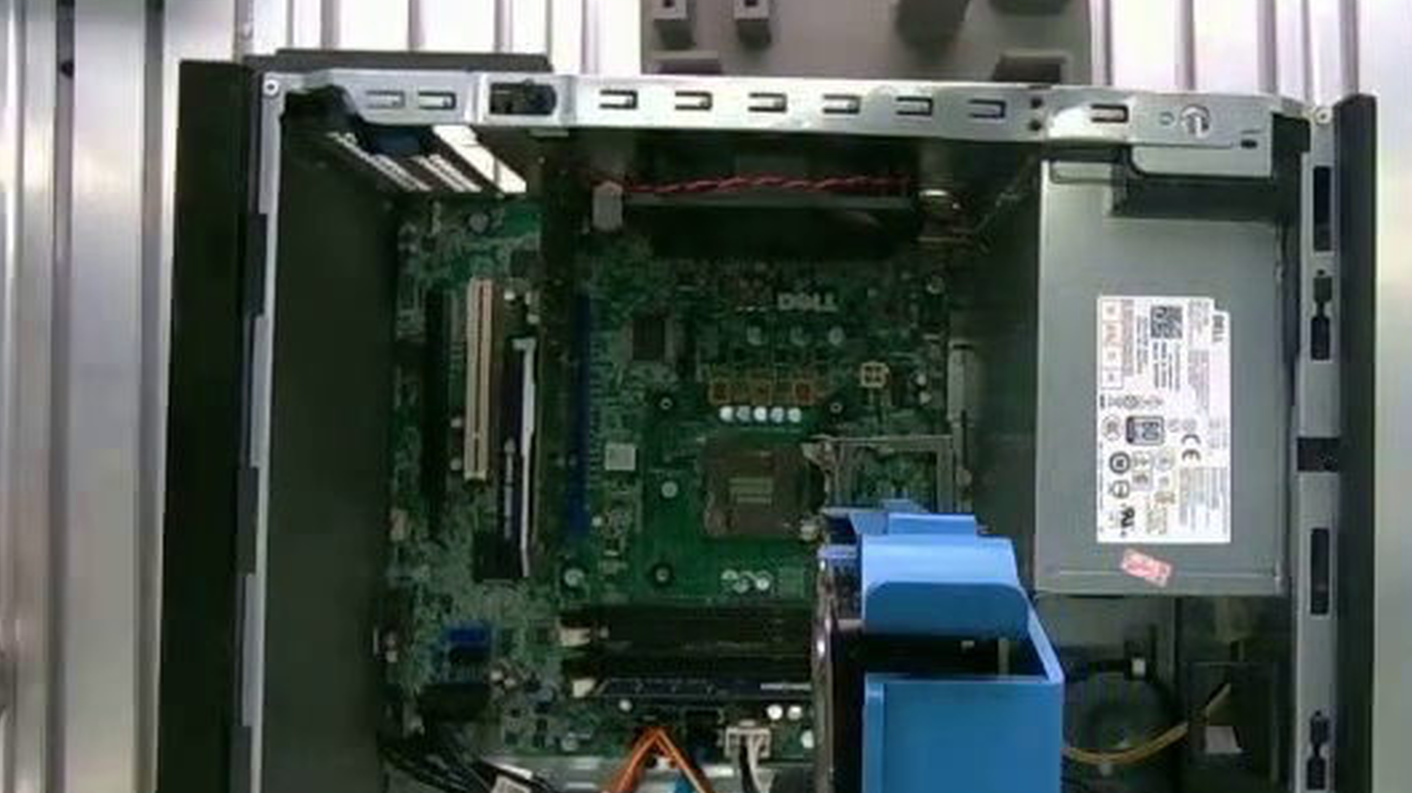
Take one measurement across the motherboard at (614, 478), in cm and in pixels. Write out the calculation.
Actual span ≈ 24.4 cm
Edge pixels: (397, 470), (960, 492)
Apparent span = sqrt((960 - 397)^2 + (492 - 470)^2) = 563 px
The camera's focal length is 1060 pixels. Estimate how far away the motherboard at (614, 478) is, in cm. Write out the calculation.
Distance from the camera = focal length * actual span / apparent span = 1060 * 24.4 / 563 = 45.9 cm
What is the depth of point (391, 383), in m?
0.46
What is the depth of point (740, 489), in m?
0.47
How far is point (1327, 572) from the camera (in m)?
0.32
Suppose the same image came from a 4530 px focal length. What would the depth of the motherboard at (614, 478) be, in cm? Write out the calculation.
Distance from the camera = focal length * actual span / apparent span = 4530 * 24.4 / 563 = 196.3 cm
